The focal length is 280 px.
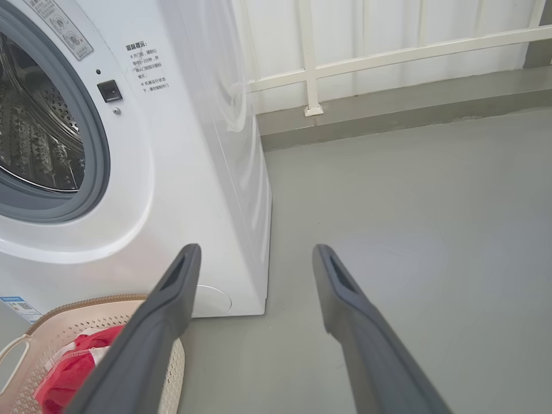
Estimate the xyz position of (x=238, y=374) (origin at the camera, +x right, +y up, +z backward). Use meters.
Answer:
(-0.061, -0.276, -0.455)

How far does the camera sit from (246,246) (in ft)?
1.458

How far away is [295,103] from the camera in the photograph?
3.642ft

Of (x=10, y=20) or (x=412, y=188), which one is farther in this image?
(x=412, y=188)

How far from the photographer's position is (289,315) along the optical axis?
0.529m

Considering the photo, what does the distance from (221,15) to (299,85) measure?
2.352 ft

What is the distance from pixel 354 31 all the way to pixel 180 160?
0.947m

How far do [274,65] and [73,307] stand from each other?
96.3 centimetres

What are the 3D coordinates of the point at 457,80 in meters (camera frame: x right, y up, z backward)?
(0.686, 0.478, -1.109)

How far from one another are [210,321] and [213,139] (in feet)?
1.231

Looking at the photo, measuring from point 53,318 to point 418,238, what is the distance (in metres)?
0.733

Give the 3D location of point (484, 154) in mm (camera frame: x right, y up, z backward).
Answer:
(582, 148, -831)

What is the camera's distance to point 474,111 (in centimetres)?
99.2

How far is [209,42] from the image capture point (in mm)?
346

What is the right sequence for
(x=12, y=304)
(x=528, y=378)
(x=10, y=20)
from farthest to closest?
(x=12, y=304), (x=528, y=378), (x=10, y=20)

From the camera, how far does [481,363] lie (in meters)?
0.419

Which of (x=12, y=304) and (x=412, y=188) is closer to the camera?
(x=12, y=304)

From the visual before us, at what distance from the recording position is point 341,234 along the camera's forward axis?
678 mm

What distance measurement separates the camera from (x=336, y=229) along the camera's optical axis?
697 millimetres

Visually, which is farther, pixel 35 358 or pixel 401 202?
pixel 401 202

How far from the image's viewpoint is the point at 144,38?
24.5cm

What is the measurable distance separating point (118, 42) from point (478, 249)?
2.229ft

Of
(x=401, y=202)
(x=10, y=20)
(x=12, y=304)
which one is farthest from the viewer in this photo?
(x=401, y=202)
